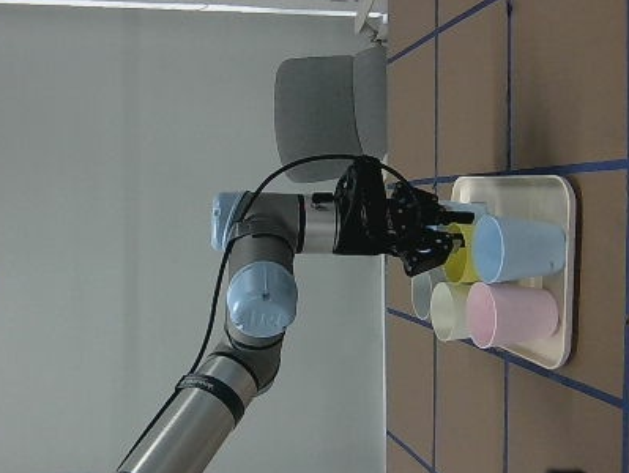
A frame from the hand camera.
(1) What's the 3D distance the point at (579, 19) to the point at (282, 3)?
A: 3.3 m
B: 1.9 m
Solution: B
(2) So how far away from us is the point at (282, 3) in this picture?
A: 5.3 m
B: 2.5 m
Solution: B
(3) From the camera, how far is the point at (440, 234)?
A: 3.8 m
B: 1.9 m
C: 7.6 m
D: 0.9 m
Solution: D
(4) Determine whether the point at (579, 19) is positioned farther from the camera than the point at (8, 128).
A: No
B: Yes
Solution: A
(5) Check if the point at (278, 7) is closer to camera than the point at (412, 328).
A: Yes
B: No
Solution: B
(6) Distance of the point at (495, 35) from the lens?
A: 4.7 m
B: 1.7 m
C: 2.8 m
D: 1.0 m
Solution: D
